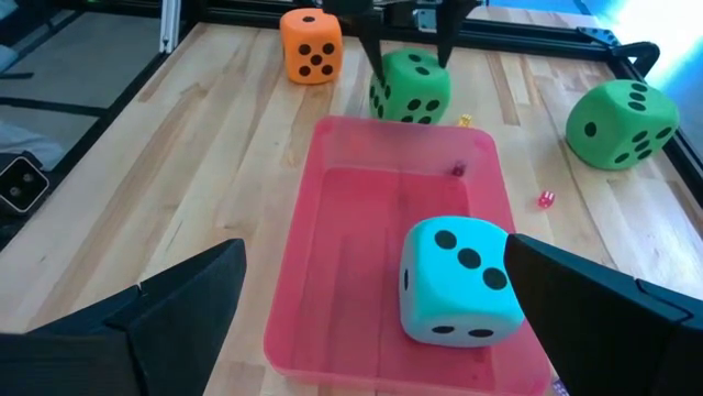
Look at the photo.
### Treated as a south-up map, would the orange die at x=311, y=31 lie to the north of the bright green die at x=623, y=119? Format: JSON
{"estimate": "no"}

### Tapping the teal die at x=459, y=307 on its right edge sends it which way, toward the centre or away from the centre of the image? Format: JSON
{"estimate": "toward the centre"}

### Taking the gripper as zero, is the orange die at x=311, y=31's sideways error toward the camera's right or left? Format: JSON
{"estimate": "left"}

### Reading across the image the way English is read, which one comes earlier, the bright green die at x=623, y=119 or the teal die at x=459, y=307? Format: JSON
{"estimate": "the teal die"}

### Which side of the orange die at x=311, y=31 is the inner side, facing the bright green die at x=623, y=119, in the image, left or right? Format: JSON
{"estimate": "right"}

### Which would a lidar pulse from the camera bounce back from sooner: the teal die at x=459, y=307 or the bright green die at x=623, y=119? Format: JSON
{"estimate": "the teal die"}

